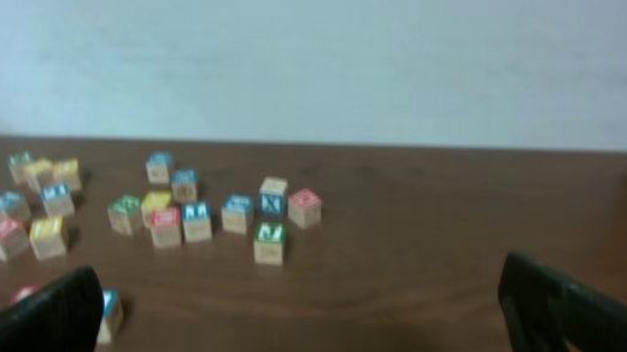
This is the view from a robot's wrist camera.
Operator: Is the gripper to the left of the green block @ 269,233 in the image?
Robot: No.
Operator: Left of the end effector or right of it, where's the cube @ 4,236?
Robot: My answer: left.
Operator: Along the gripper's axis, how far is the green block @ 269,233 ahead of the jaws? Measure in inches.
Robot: Estimated 10.9 in.
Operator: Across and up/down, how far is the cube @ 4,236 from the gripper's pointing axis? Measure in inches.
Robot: Go 12.1 in left and 7.2 in down.
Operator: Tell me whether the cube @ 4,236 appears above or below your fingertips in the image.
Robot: The cube @ 4,236 appears above the fingertips in the image.
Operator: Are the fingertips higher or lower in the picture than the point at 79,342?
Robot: The fingertips are higher in the picture.
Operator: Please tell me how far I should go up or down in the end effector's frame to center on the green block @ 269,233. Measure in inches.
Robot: You'd move 7.2 in down.
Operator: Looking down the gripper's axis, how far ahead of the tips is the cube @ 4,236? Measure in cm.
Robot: Something like 26.5 cm.
